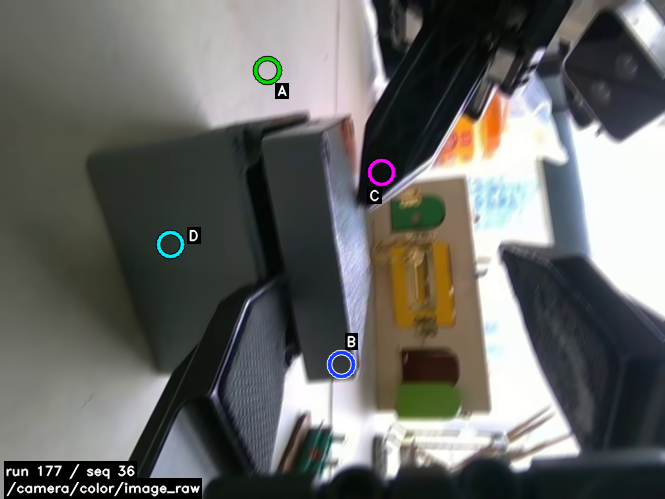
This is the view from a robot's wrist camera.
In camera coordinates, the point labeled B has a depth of 0.110 m.
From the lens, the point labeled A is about 0.219 m away.
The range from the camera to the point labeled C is 0.137 m.
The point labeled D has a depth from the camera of 0.102 m.
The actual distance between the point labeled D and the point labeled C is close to 0.072 m.
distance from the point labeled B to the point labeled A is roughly 0.173 m
